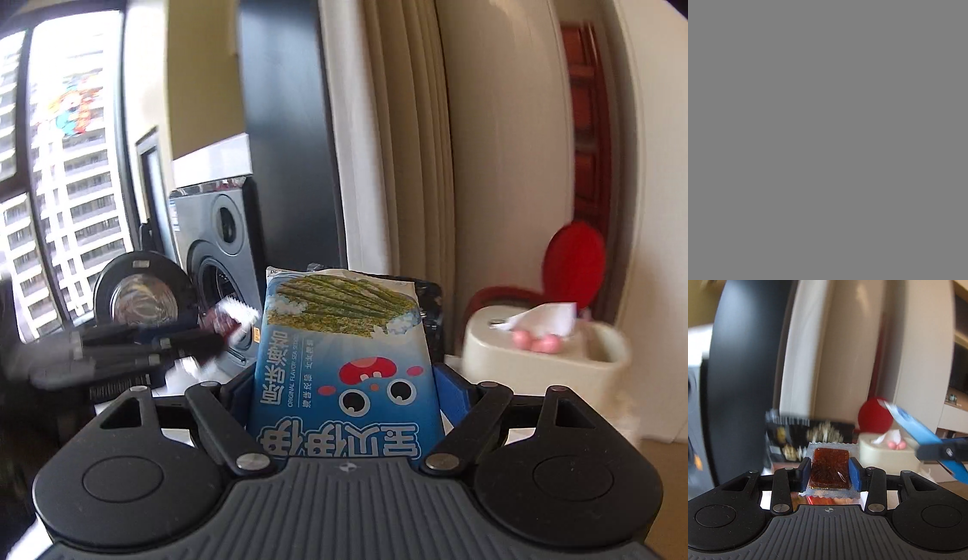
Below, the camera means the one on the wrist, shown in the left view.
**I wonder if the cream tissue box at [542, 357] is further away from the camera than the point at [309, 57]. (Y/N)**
N.

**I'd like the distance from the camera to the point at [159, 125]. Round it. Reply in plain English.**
I'd estimate 1.12 meters.

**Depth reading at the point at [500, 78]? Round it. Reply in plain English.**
About 0.56 meters from the camera.

